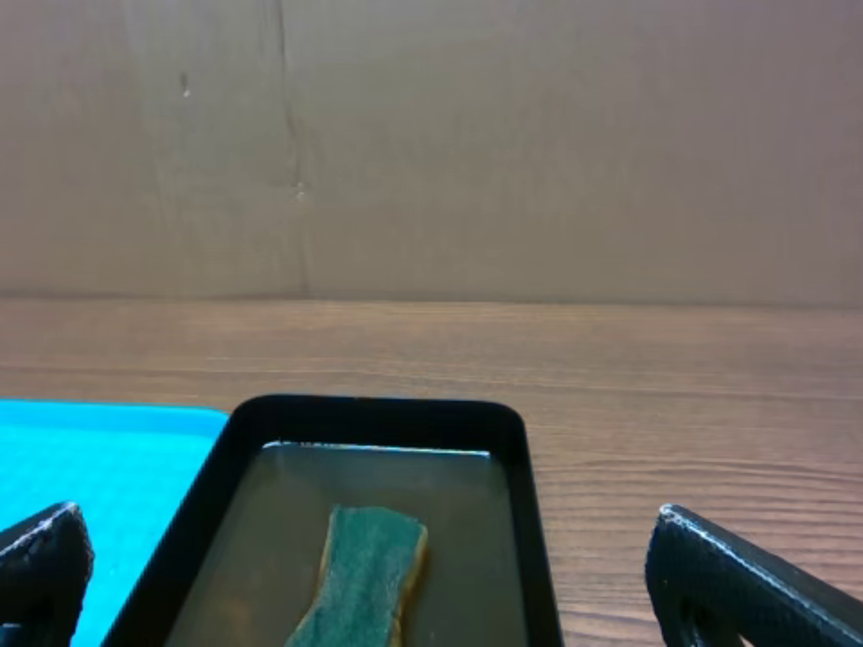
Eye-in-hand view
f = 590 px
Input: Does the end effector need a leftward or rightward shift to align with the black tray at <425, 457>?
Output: Right.
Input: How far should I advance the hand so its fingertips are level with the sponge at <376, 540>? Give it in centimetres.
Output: Roughly 14.4 centimetres.
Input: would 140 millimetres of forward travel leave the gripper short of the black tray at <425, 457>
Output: Yep.
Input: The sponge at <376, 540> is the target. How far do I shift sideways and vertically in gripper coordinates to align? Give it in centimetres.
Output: Right: 0.5 centimetres and down: 14.6 centimetres.
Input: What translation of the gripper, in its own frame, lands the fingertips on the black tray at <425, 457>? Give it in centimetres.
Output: Right: 3.8 centimetres, down: 17.4 centimetres and forward: 24.6 centimetres.
